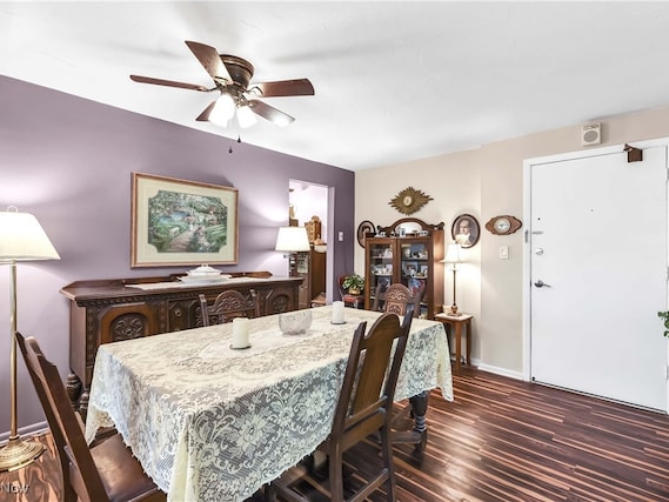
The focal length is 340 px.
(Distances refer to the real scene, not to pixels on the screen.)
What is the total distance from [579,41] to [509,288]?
87.9 inches

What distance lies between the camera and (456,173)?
12.9 ft

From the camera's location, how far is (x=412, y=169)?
432cm

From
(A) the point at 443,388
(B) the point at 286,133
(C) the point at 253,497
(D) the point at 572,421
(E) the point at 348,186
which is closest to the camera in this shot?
(C) the point at 253,497

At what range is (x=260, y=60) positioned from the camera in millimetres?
2023

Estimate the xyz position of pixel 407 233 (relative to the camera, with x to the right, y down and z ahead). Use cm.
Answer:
(90, -22, 416)

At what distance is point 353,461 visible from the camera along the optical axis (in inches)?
79.7

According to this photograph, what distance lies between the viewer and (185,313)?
2.58m

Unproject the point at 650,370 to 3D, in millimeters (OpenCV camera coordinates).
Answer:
(2532, 958, 2663)

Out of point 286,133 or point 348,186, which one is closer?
point 286,133

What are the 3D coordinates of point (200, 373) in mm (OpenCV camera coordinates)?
(-503, 460, 1282)

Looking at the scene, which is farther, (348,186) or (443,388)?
(348,186)

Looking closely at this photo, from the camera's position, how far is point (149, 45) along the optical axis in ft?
6.22

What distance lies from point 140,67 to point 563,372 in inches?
163

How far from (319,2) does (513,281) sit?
2979 millimetres

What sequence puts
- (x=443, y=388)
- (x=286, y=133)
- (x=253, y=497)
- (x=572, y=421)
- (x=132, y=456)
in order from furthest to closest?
(x=286, y=133) > (x=572, y=421) > (x=443, y=388) > (x=253, y=497) > (x=132, y=456)

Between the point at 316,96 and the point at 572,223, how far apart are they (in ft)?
8.24

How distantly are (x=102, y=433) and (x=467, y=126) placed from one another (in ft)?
12.4

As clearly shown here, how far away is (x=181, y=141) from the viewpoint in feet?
10.1

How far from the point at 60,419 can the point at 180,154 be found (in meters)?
2.56

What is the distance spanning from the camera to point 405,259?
4.15 meters

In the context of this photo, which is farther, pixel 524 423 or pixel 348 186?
pixel 348 186

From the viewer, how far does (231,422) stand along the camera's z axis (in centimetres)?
106
